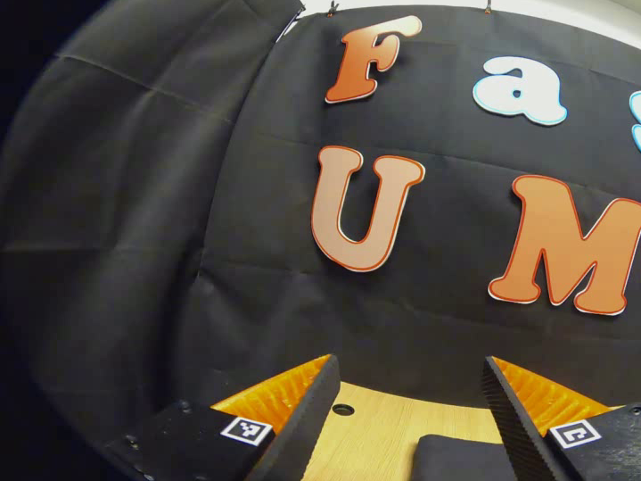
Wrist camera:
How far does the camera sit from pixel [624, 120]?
12.2 inches.
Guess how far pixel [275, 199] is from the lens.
27.9 inches.
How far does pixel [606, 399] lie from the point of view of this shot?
13.3 inches.
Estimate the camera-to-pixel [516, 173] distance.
18.1 inches.
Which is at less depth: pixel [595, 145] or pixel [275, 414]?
Pixel [275, 414].
